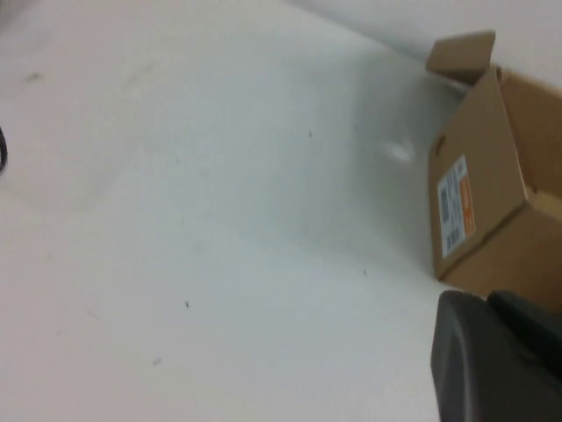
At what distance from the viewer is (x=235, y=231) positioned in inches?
18.34

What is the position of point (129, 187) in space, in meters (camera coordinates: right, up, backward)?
(-0.127, 0.030, -0.458)

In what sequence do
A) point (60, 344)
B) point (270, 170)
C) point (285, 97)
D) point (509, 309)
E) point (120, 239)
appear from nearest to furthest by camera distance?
point (509, 309), point (60, 344), point (120, 239), point (270, 170), point (285, 97)

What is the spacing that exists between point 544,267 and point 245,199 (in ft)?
0.870

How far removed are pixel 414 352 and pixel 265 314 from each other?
0.431 feet

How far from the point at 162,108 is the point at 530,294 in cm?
39.2

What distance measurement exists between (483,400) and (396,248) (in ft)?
1.502

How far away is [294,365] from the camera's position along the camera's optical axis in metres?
0.404

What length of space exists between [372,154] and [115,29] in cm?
31.5

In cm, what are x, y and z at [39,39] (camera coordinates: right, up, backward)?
(-23.9, 18.4, -53.8)

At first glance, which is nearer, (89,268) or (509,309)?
(509,309)

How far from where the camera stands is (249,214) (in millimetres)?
483

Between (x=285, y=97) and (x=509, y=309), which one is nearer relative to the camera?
(x=509, y=309)

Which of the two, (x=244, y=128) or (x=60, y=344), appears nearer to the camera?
(x=60, y=344)

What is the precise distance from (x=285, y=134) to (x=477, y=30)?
0.357 metres

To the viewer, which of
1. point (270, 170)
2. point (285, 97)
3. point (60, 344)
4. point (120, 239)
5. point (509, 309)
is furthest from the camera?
point (285, 97)

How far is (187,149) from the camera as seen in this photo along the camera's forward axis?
20.07 inches

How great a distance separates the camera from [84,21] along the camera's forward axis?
57.9 cm

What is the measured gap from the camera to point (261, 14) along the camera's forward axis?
0.708 metres

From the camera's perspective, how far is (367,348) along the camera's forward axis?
0.435 m

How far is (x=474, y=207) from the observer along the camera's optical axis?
478 mm

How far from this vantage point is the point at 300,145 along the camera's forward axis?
568 millimetres

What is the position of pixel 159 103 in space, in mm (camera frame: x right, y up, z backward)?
(-119, 120, -537)
